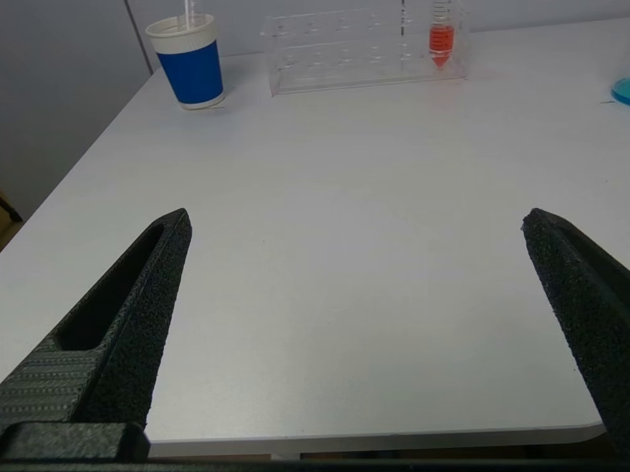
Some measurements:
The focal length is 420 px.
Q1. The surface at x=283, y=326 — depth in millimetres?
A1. 261 millimetres

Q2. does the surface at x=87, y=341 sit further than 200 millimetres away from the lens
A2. No

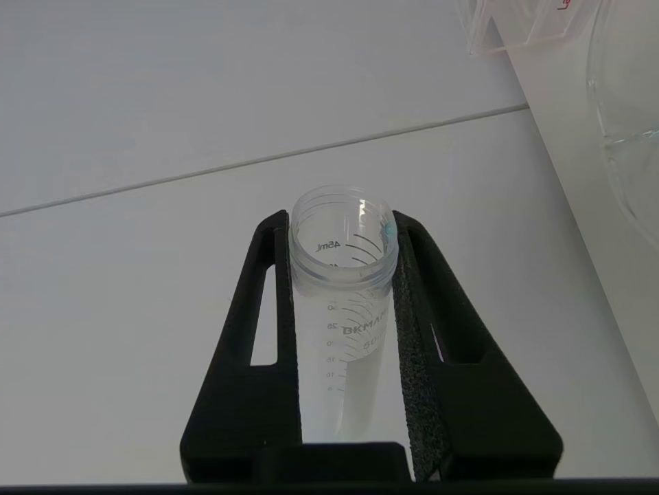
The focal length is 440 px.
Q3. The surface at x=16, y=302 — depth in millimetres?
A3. 418 millimetres

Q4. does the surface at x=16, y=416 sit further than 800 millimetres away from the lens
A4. No

